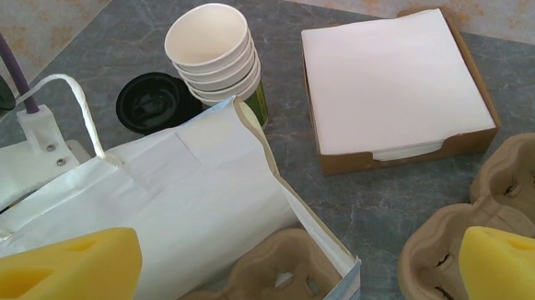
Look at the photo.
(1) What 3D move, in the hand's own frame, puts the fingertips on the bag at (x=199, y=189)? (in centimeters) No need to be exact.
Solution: In the end effector's own frame, reaching the bag at (x=199, y=189) takes a move of 7 cm left, 9 cm down and 13 cm forward.
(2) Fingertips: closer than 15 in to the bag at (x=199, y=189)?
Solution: Yep
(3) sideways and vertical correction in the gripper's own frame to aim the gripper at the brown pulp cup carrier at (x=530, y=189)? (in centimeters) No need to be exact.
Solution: The sideways and vertical offset from the gripper's axis to the brown pulp cup carrier at (x=530, y=189) is 24 cm right and 16 cm down.
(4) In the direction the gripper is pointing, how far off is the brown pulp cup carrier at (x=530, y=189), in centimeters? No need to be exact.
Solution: The brown pulp cup carrier at (x=530, y=189) is 23 cm ahead.
